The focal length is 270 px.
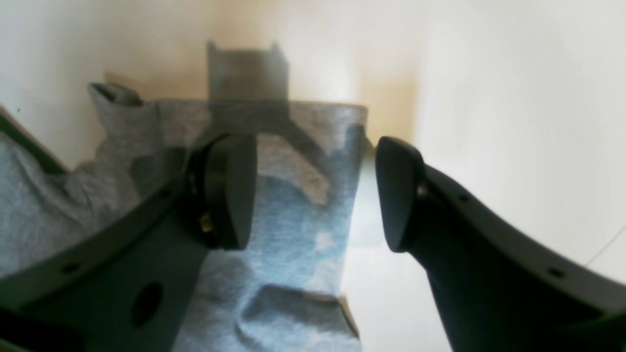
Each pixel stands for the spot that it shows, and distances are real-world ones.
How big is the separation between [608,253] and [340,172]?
187 mm

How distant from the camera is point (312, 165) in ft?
0.485

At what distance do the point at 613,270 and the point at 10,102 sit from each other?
37.4cm

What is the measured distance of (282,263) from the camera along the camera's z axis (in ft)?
0.553

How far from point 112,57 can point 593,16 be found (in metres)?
0.235

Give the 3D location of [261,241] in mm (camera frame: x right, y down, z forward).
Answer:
(-32, 39, 163)

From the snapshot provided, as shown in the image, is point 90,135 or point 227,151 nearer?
point 227,151

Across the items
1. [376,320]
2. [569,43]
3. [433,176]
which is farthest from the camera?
[376,320]

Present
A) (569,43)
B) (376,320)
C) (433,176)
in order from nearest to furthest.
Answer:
(433,176) < (569,43) < (376,320)

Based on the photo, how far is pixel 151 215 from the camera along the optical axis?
0.071 meters

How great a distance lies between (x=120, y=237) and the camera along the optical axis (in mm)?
62

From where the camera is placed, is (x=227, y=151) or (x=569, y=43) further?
(x=569, y=43)

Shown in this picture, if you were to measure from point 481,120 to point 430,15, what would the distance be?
0.060 meters

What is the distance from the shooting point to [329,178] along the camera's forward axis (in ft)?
0.495

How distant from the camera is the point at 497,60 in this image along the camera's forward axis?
0.133 metres

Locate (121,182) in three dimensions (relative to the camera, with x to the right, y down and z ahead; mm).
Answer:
(-87, 3, 121)

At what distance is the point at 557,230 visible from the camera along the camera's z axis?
0.165m

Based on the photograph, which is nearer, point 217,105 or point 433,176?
point 433,176

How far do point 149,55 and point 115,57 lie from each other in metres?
0.017

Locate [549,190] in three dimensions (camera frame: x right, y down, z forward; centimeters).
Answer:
(13.9, 0.8, 15.7)

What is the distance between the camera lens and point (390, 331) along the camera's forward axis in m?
0.185

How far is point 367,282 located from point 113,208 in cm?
15.3

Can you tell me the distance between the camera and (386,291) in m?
0.175
